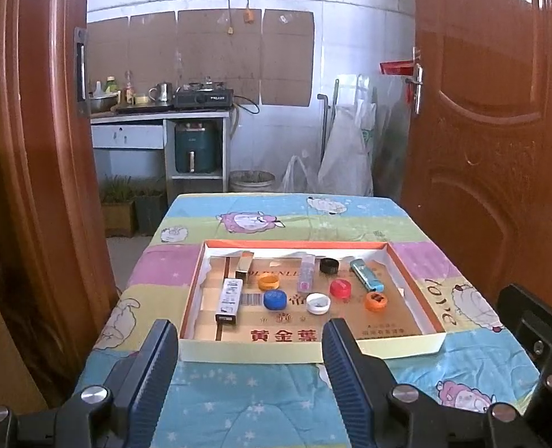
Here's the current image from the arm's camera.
From the camera's viewpoint, the farther of point (353,408) and point (189,260) is point (189,260).
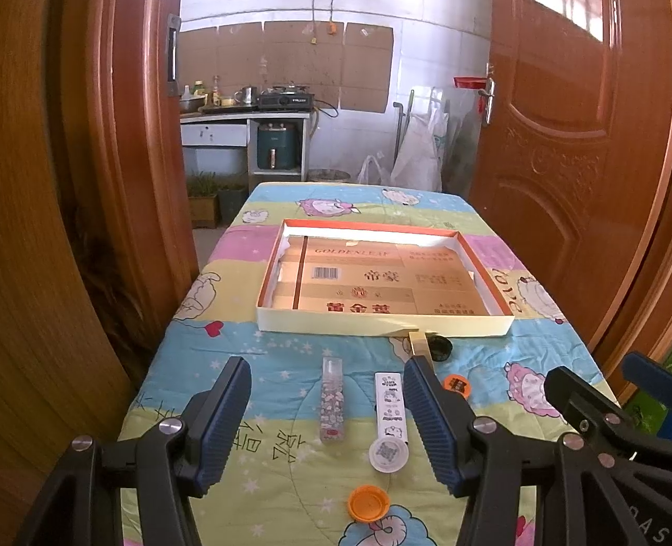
From the camera's viewpoint, the farther of point (369,65) and point (327,545) is point (369,65).
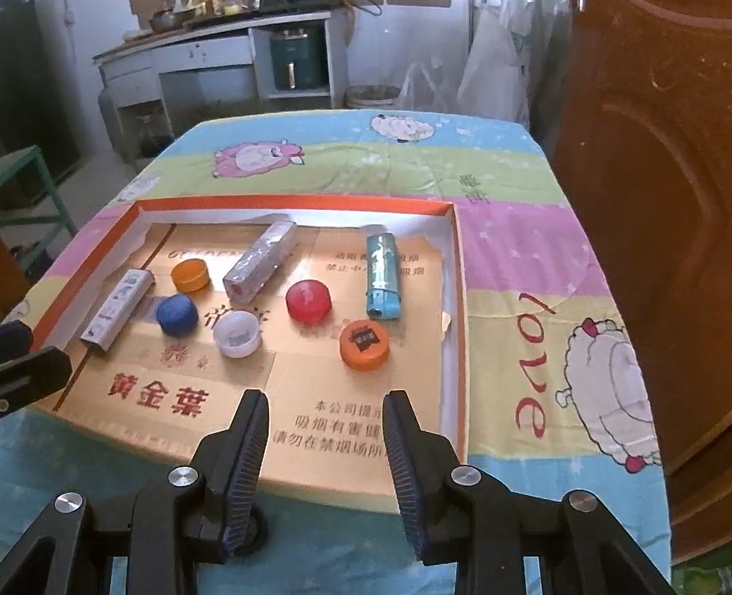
From the camera's viewpoint, the farther of point (439,529) and point (471,131) is point (471,131).
